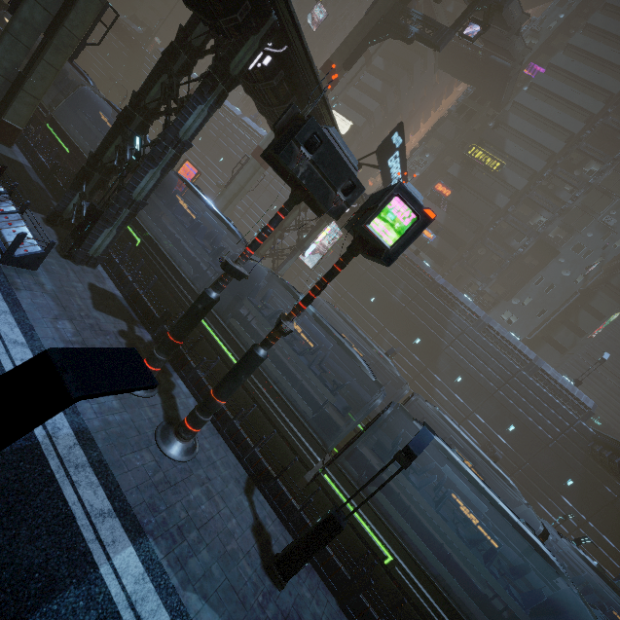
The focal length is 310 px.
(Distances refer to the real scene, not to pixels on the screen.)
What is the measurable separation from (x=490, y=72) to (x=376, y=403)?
160 ft

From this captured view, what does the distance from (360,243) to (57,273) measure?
1109 cm

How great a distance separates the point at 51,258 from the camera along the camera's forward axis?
11.8 m

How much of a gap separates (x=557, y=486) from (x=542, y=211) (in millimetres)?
33222

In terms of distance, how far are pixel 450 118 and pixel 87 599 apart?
188 feet

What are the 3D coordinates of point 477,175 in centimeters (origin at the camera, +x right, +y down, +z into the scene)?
(2281, -1832, 4239)

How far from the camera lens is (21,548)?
5.28 metres

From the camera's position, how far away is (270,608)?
7539mm

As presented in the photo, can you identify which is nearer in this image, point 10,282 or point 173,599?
point 173,599

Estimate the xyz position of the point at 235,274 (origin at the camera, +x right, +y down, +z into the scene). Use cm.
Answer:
(-224, -106, 932)

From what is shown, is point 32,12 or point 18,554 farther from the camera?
point 32,12

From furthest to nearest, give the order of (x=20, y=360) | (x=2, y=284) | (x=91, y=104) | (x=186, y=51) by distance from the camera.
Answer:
(x=91, y=104) > (x=186, y=51) > (x=2, y=284) > (x=20, y=360)

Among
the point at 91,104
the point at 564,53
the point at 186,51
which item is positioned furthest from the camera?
the point at 564,53

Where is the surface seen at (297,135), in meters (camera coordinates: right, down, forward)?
(-0.31, -4.28, 7.63)

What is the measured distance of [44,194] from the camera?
15166mm

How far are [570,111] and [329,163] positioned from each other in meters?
49.9

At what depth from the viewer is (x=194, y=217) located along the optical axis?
14.5 metres

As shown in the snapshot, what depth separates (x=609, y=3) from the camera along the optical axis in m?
39.1

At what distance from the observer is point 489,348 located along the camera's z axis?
30953mm

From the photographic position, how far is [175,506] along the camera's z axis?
7800mm

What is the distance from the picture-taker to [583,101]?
128ft

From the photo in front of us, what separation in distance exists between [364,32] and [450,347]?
96.8 feet

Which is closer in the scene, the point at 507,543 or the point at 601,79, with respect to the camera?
the point at 507,543
